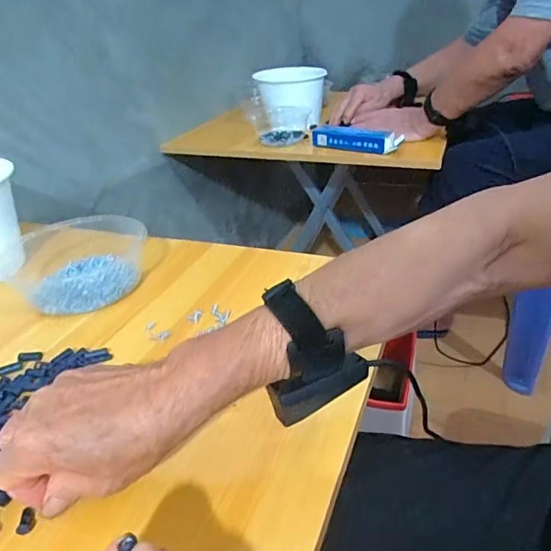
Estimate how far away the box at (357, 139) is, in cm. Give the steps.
Edges: (311, 131), (402, 143)
Real size ≈ 17.6 cm
Size in pixels = √((402 − 311)² + (143 − 131)²) = 92 px
Focal length ≈ 470 px
Distance = focal length × real size ÷ size in pixels = 470 × 17.6 ÷ 92 = 89.9 cm
